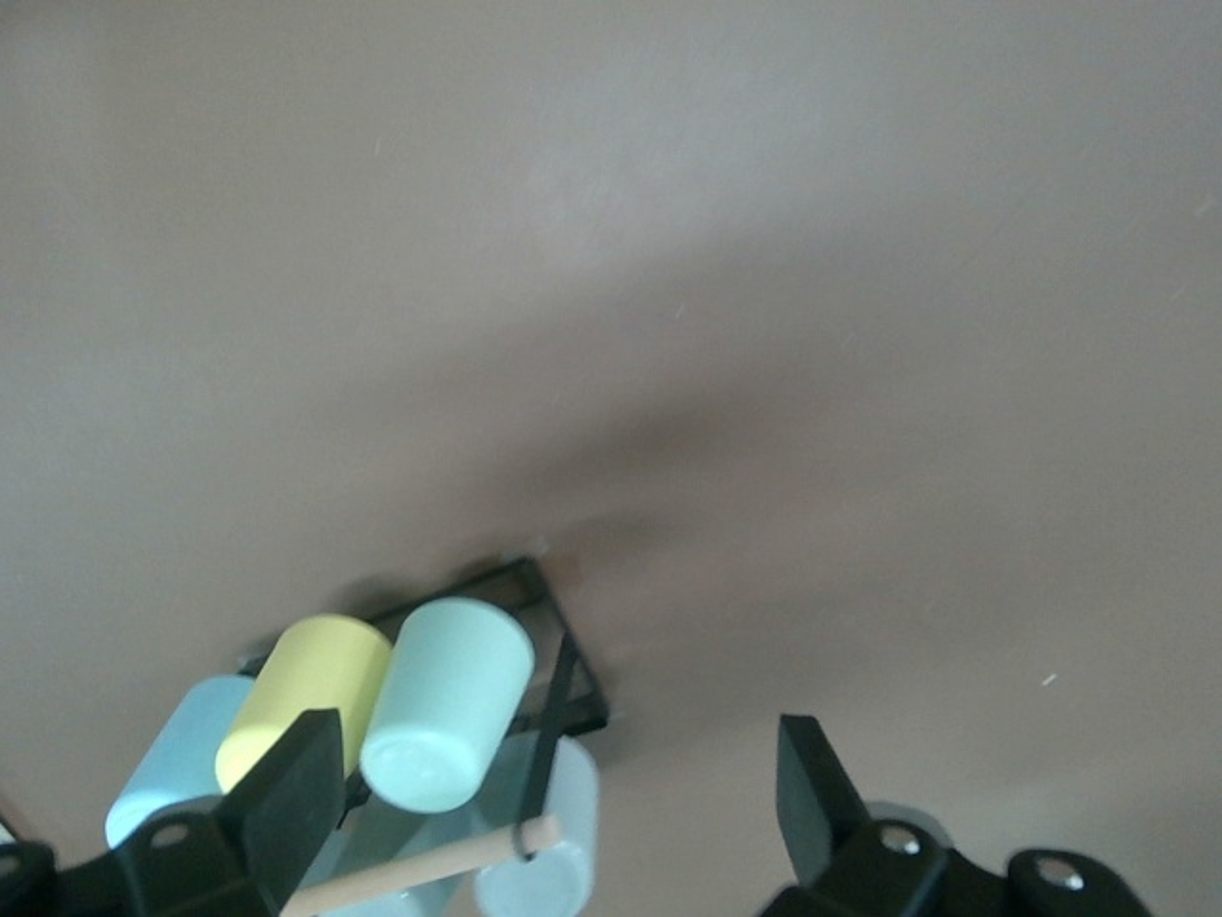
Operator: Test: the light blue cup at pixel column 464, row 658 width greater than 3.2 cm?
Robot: Yep.
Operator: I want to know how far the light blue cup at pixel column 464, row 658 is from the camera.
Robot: That's 36.1 cm.
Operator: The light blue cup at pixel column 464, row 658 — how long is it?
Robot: It's about 10.4 cm long.
